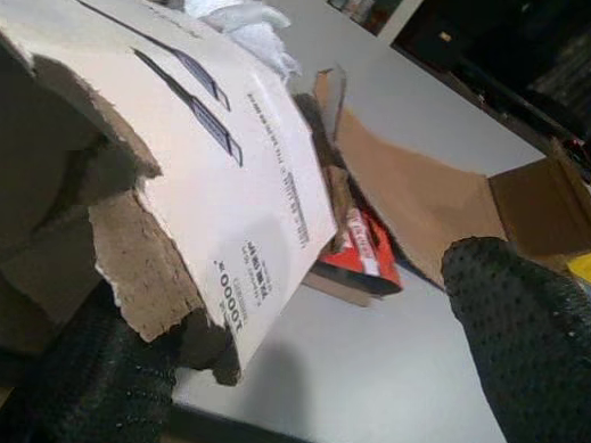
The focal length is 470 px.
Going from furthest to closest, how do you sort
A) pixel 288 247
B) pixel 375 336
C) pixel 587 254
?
pixel 587 254
pixel 375 336
pixel 288 247

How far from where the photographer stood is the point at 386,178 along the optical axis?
0.28 metres

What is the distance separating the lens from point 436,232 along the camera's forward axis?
268mm

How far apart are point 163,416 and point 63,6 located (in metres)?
0.08

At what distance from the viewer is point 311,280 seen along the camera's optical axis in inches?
6.48

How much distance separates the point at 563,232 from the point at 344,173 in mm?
180

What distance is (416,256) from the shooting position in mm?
225

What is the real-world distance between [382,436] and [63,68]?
0.404 feet

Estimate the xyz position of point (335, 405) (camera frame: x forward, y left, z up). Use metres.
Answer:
(0.131, -0.011, -0.053)

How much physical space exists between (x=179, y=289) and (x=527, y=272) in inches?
2.27

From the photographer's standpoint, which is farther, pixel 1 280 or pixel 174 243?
pixel 1 280

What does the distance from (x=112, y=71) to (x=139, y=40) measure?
2.5 centimetres

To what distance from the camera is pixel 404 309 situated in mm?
186

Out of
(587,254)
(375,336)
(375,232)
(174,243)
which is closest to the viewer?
(174,243)

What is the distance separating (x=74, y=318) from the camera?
0.233ft

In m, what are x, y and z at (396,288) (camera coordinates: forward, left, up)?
(0.185, -0.040, -0.027)

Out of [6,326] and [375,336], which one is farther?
[375,336]

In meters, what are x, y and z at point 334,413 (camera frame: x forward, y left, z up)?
(0.128, -0.011, -0.054)

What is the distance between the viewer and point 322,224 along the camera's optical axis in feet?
0.49

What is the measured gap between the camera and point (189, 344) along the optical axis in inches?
3.10

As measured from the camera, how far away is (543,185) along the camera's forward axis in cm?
32.7

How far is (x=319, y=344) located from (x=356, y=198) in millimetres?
89

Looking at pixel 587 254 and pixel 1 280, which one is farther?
pixel 587 254
